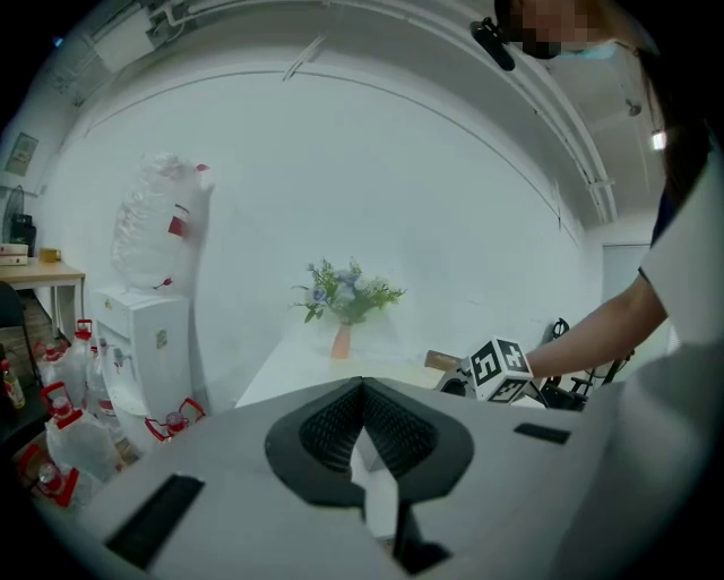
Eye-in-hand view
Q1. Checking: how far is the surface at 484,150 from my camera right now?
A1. About 82.6 cm.

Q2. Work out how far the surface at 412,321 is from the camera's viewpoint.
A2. About 74.7 cm.

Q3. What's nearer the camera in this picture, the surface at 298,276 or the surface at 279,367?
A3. The surface at 279,367.

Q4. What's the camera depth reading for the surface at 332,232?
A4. About 65.8 cm.

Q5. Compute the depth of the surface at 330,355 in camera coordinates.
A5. About 56.9 cm.

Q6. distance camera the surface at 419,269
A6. About 74.3 cm.

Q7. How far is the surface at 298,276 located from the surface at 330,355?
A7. About 31.9 cm.

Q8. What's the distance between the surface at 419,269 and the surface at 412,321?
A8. About 23.7 cm.

